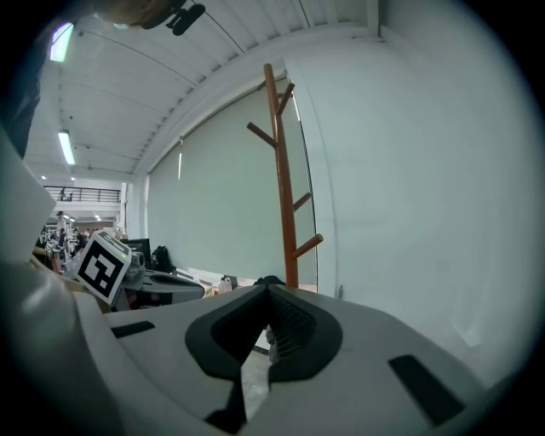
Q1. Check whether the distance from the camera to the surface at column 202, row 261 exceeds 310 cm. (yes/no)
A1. no

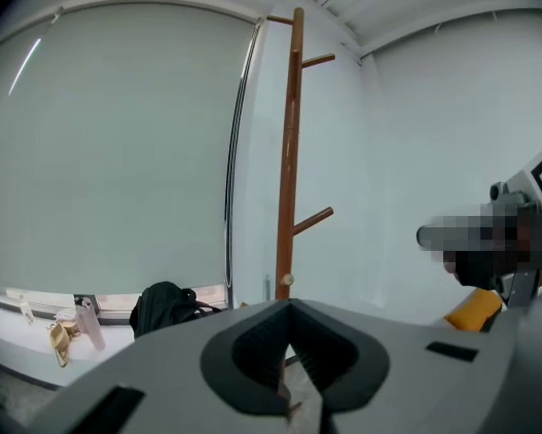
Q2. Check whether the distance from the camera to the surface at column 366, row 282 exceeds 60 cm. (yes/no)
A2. yes

